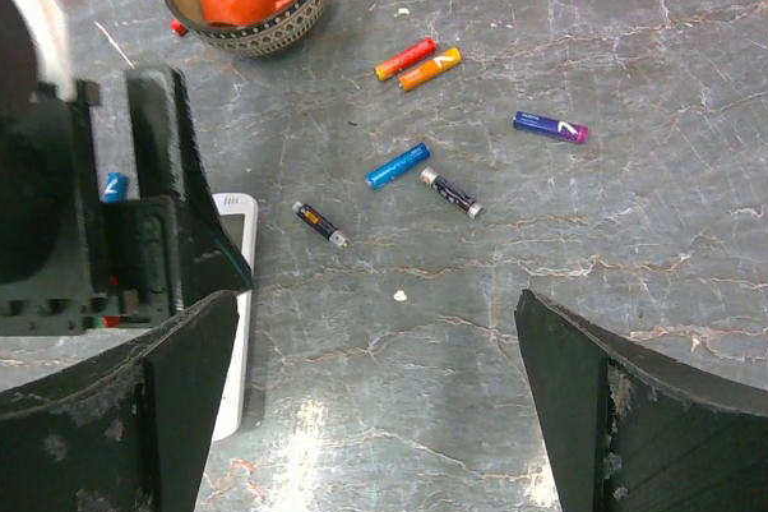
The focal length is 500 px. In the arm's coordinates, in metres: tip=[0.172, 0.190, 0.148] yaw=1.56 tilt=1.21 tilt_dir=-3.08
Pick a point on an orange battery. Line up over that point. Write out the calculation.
Orange battery: at (444, 61)
Where the gripper would land: (428, 353)
Gap right in the image ≈ 0.021 m
Gap up in the image ≈ 0.183 m
Image right, in the arm's axes = (cos(yaw), sin(yaw)) = (cos(1.56), sin(1.56)) = (0.011, 1.000)
Image up, in the arm's axes = (-sin(yaw), cos(yaw)) = (-1.000, 0.011)
Move = gap right * image right + gap up * image up = 0.021 * (0.011, 1.000) + 0.183 * (-1.000, 0.011) = (-0.183, 0.023) m
Target = tip + move = (0.172, 0.190) + (-0.183, 0.023) = (-0.011, 0.213) m
Length of the move = sqrt((-0.183)^2 + 0.023^2) = 0.184 m
Lined up already (within 0.02 m)? 0.184 >= 0.02, so no
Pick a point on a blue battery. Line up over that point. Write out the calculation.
Blue battery: at (405, 161)
Where the gripper would land: (428, 353)
Gap right in the image ≈ -0.007 m
Gap up in the image ≈ 0.115 m
Image right, in the arm's axes = (cos(yaw), sin(yaw)) = (cos(1.56), sin(1.56)) = (0.011, 1.000)
Image up, in the arm's axes = (-sin(yaw), cos(yaw)) = (-1.000, 0.011)
Move = gap right * image right + gap up * image up = -0.007 * (0.011, 1.000) + 0.115 * (-1.000, 0.011) = (-0.115, -0.006) m
Target = tip + move = (0.172, 0.190) + (-0.115, -0.006) = (0.057, 0.184) m
Length of the move = sqrt((-0.115)^2 + (-0.006)^2) = 0.115 m
Lined up already (within 0.02 m)? 0.115 >= 0.02, so no
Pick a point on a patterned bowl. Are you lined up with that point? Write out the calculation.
Patterned bowl: at (260, 38)
Where the gripper would land: (428, 353)
Gap right in the image ≈ -0.089 m
Gap up in the image ≈ 0.190 m
Image right, in the arm's axes = (cos(yaw), sin(yaw)) = (cos(1.56), sin(1.56)) = (0.011, 1.000)
Image up, in the arm's axes = (-sin(yaw), cos(yaw)) = (-1.000, 0.011)
Move = gap right * image right + gap up * image up = -0.089 * (0.011, 1.000) + 0.190 * (-1.000, 0.011) = (-0.191, -0.087) m
Target = tip + move = (0.172, 0.190) + (-0.191, -0.087) = (-0.019, 0.103) m
Length of the move = sqrt((-0.191)^2 + (-0.087)^2) = 0.210 m
Lined up (within 0.02 m)? 0.210 >= 0.02, so no
